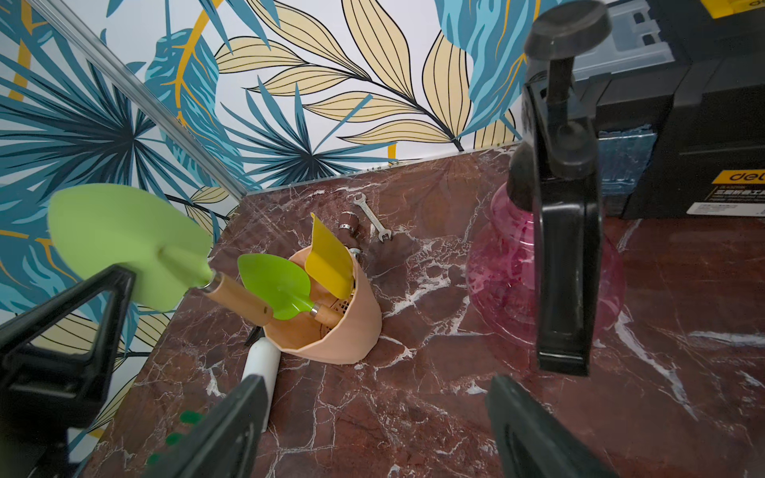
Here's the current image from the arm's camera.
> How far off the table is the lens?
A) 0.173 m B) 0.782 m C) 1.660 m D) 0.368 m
D
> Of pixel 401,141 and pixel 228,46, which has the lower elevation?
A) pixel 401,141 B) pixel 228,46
A
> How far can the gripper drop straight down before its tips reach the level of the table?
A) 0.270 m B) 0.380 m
A
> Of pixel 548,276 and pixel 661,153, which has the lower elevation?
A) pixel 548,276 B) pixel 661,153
B
